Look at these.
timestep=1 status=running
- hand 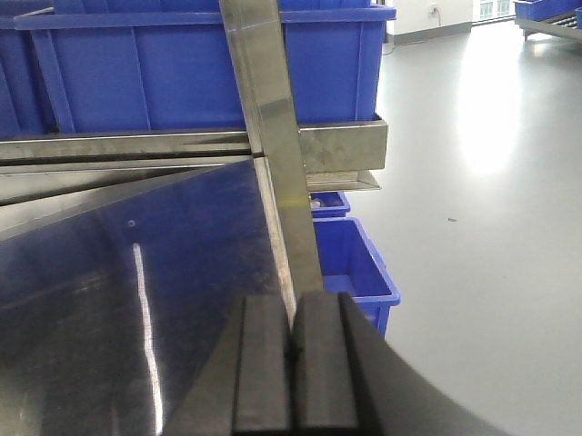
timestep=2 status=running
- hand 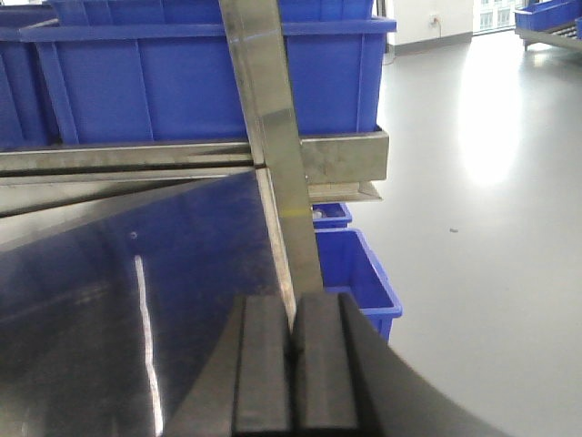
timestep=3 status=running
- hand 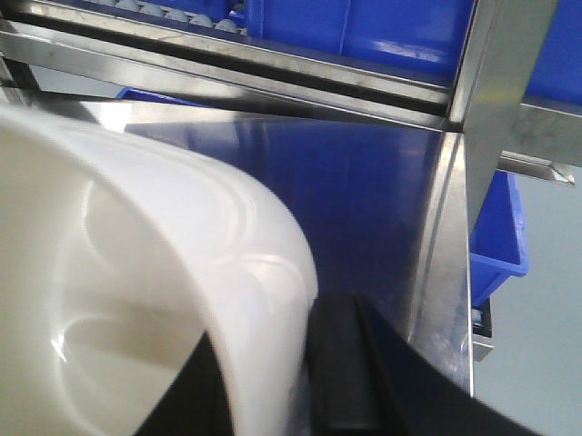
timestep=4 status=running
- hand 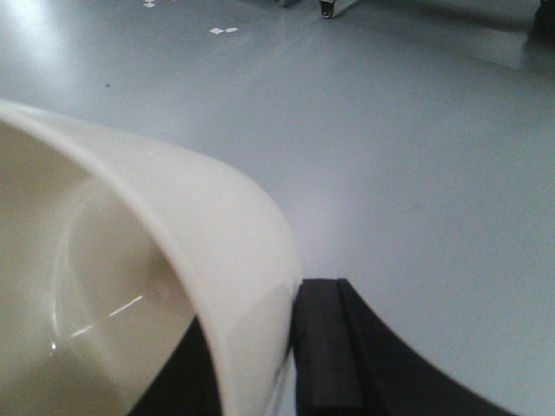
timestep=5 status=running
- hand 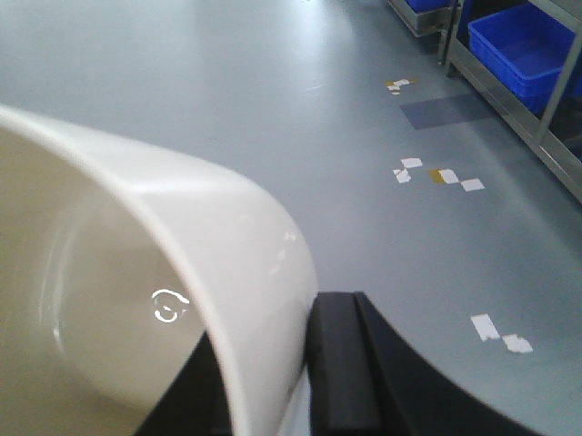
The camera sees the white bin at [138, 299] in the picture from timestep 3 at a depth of 6.7in.
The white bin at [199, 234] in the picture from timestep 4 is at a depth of 4.3in.
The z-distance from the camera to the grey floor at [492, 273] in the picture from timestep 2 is 53.4in.
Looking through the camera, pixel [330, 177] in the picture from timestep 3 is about 17.1in away.
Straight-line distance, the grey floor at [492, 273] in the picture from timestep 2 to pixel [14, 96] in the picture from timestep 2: 50.0in.
